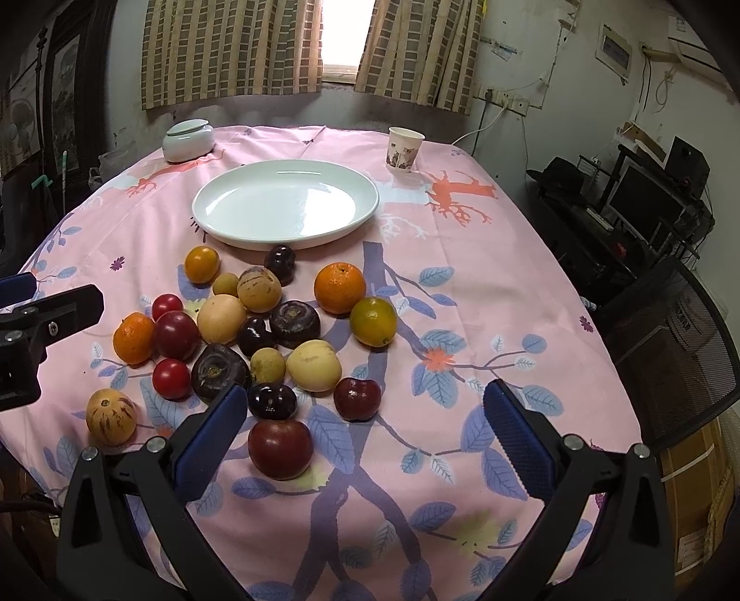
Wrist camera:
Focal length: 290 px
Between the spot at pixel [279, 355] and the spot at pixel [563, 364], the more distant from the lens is the spot at pixel [563, 364].
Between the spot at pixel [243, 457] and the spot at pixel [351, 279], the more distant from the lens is the spot at pixel [351, 279].
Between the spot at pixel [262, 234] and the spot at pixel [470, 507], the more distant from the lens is the spot at pixel [262, 234].
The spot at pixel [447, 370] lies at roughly 22.3cm from the camera.
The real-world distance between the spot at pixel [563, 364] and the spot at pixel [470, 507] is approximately 17.4cm.
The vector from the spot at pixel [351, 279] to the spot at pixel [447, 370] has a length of 11.1cm.
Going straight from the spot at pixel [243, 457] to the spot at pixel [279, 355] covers 7.7cm.
